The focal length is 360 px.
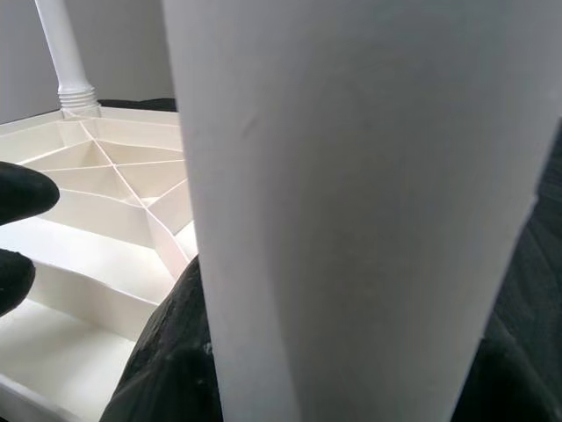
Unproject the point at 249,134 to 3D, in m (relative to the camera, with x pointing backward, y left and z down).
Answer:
(-0.050, 0.004, -0.010)

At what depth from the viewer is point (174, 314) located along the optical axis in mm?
64

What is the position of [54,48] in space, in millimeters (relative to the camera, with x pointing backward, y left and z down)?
(-441, 284, -198)

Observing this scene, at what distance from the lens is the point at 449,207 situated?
0.049m

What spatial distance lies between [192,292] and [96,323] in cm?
15.6

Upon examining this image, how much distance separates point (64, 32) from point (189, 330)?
1.760 ft

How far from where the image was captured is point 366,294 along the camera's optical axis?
0.055m

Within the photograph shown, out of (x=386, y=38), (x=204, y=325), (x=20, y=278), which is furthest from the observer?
(x=20, y=278)

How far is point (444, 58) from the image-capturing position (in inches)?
1.65

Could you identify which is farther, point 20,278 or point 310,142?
point 20,278

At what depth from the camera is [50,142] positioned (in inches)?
17.81

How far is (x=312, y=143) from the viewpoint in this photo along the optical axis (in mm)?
48

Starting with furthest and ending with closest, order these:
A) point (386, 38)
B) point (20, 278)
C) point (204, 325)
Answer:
point (20, 278) > point (204, 325) > point (386, 38)

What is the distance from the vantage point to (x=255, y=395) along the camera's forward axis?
0.059m

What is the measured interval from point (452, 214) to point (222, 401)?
0.049 meters

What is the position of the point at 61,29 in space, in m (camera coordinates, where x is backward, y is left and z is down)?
(-0.450, 0.281, -0.227)

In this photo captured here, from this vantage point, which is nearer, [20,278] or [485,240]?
[485,240]

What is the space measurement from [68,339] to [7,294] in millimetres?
56

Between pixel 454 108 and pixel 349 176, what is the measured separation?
0.051 ft

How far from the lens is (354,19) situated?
1.61 inches

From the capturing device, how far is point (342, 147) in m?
0.047
